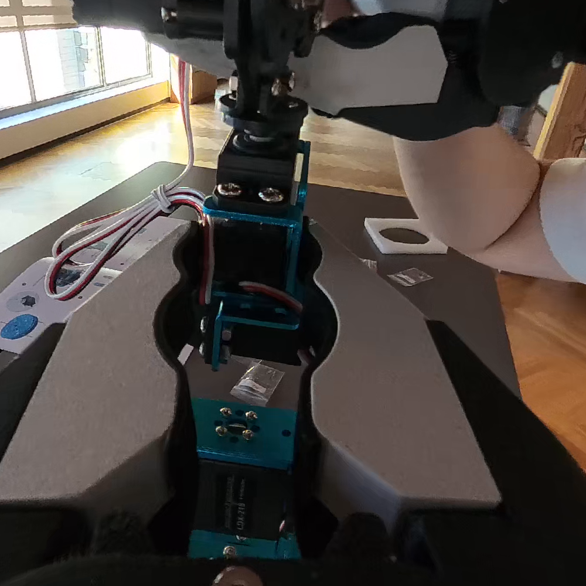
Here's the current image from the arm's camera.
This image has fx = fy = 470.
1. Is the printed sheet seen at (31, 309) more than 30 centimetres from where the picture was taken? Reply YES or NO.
YES.
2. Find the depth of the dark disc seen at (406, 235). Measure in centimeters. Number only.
89.0
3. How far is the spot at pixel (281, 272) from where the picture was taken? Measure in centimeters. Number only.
12.4
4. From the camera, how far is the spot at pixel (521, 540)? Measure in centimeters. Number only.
6.3
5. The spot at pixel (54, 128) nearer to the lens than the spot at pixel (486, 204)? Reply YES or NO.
NO.
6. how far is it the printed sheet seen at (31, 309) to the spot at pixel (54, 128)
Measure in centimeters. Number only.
464.9
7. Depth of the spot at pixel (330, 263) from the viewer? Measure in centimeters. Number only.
11.2
